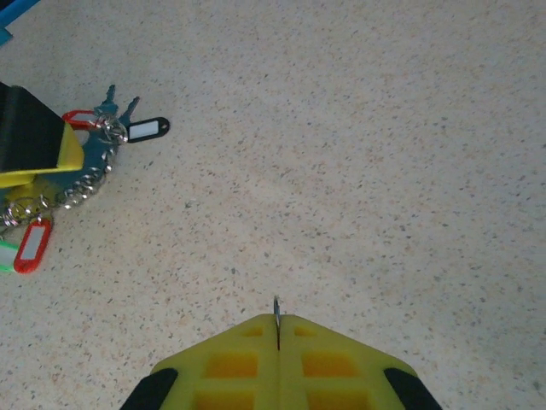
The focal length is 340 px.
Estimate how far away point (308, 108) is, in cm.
30.3
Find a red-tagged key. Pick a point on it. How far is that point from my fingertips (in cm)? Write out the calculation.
Where the fingertips would meet: at (279, 332), depth ≈ 9.3 cm
Red-tagged key: at (32, 247), depth ≈ 28.3 cm
Ahead = object depth - fingertip depth = 28.3 - 9.3 = 19.0 cm
Right of the fingertips ≈ -20.8 cm
Down from the fingertips ≈ -0.1 cm
Total distance = sqrt(ahead^2 + right^2 + down^2) = sqrt(19.0^2 + (-20.8)^2 + (-0.1)^2) = 28.2 cm
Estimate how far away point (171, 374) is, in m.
0.062
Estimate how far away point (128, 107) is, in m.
0.350
